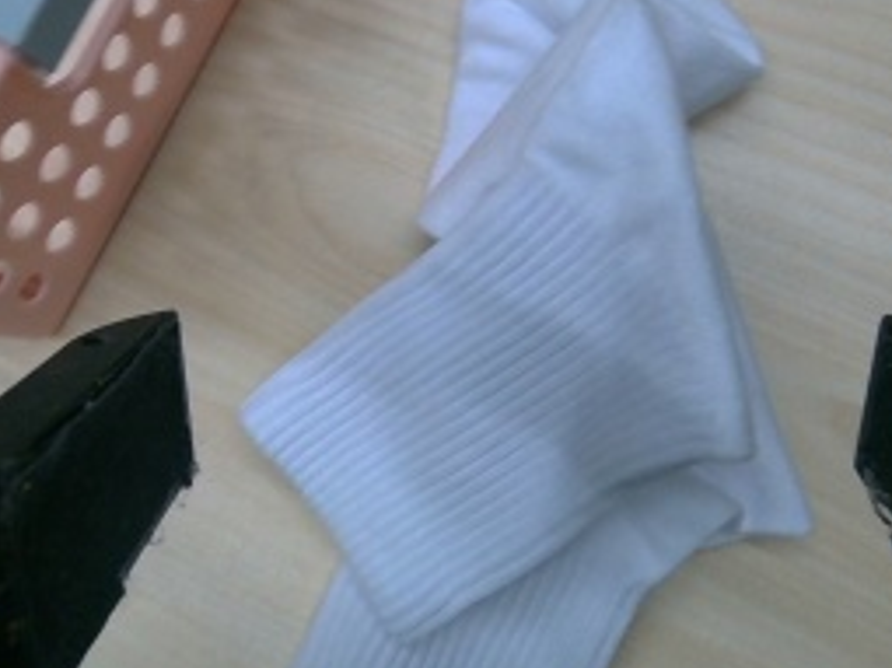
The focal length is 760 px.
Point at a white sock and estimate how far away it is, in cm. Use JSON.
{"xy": [519, 435], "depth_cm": 18.0}
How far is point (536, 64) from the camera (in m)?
0.190
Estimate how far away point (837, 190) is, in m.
0.200
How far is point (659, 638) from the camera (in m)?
0.185
